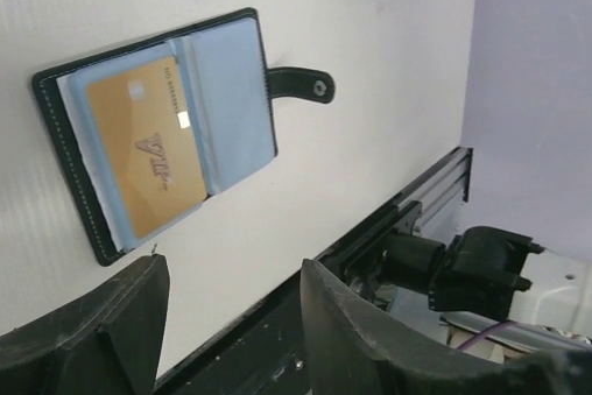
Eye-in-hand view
Q1. Where would you grab the tan-gold credit card at (139, 105), its right or left side, to pull it in toward the middle of the image?
A1. right

Q2. If a tool sits on the right side of the tan-gold credit card at (139, 105) in the camera's view and pushes it sideways, will the tan-gold credit card at (139, 105) move away from the gripper?
A2. yes

